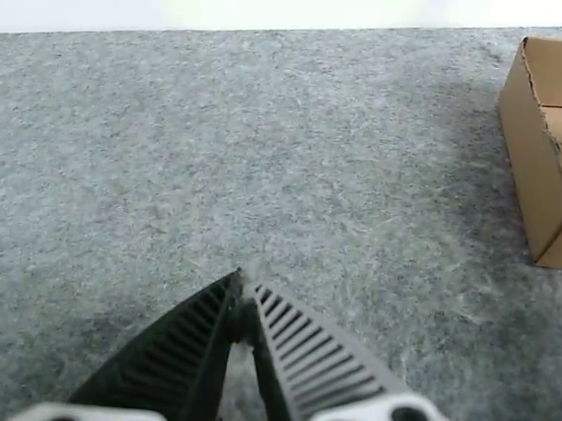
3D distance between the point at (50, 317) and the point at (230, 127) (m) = 0.175
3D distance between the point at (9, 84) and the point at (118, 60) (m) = 0.094
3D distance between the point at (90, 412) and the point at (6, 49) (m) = 0.459
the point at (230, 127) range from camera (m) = 0.329
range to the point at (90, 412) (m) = 0.072
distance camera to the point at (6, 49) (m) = 0.421
